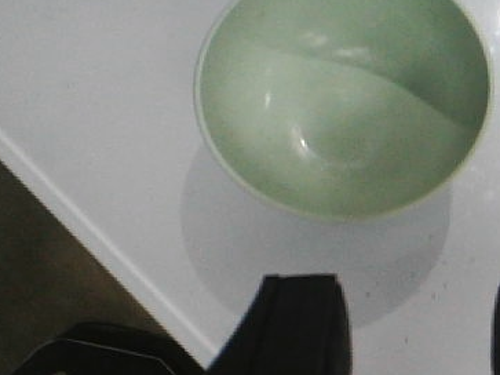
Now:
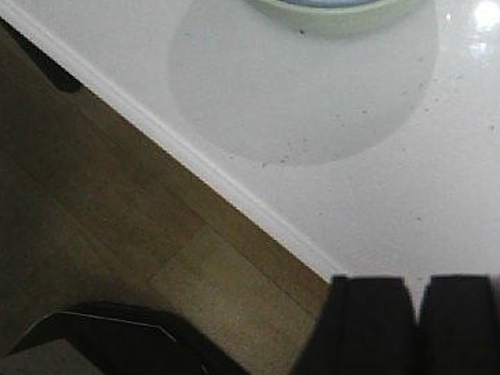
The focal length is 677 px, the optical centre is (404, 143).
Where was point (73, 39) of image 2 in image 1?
[74, 193]
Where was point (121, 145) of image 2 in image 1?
hidden
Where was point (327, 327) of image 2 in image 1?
on the gripper
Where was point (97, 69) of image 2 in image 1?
[95, 228]
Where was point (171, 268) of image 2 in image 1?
hidden
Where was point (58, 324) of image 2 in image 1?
[59, 352]
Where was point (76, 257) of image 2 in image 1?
[82, 275]
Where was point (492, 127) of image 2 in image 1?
hidden
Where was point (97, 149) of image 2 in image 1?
hidden
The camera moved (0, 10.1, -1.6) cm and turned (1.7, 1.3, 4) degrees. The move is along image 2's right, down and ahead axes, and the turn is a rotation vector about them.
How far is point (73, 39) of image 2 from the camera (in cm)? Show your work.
Match in image 1: (74, 193)
Lens distortion: small
Corrected for the turn = (74, 193) rotated by (-1.7, -1.3, -4) degrees = (59, 238)
Shift in y = 238 - 39 = 199 px
Pixels from centre = 238 - 143 = 95 px
Depth = (focal length · move down - pixels from centre · move ahead) / shift = (677 · 10.1 - 95 · (-1.6)) / 199 = (6837.7 - (-152)) / 199 = 6989.7 / 199 = 35.1 cm
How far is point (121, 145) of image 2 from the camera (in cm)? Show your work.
Match in image 1: hidden, so can't triangulate
Depth ≈ 120.6 cm
